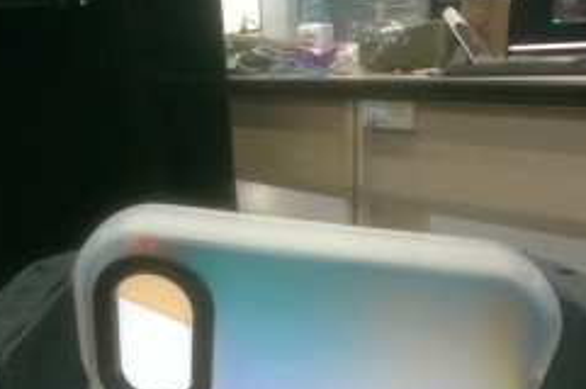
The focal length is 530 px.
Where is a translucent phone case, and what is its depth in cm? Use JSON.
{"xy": [314, 378], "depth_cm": 8.2}
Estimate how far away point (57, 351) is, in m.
0.082
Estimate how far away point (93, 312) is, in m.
0.081
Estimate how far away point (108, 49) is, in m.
1.481
